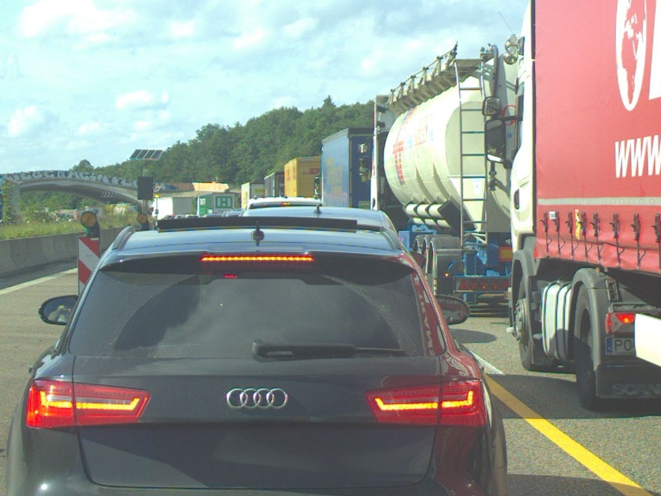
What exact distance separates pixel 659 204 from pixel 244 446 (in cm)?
642

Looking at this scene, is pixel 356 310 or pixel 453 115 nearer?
pixel 356 310

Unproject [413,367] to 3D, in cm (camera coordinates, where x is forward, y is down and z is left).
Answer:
(648, 40, -28)

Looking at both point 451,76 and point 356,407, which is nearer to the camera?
point 356,407

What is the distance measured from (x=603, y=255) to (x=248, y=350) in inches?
333

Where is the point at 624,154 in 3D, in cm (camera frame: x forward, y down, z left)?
(1353, -65, -206)

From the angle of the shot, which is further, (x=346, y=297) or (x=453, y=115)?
(x=453, y=115)

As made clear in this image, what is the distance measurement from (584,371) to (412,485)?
32.7 feet

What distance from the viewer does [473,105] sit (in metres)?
26.2

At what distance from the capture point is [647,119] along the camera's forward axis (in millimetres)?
12598

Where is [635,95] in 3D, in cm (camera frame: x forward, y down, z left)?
(1303, -102, -205)

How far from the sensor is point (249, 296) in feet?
21.5

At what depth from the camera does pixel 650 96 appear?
12.7 meters

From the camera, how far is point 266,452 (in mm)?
6438

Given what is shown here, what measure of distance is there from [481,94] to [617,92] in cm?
1233

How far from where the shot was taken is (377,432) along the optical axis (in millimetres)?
6403

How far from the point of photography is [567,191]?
16.1m

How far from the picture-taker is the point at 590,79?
14.9 meters

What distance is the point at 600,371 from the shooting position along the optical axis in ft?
49.0

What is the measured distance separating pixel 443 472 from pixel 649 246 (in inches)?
258

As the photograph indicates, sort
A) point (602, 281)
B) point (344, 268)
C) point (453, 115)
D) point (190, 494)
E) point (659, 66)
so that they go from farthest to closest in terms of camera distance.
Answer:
point (453, 115) > point (602, 281) > point (659, 66) > point (344, 268) > point (190, 494)

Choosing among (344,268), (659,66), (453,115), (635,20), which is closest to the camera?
(344,268)

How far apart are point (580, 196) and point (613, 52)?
78.3 inches
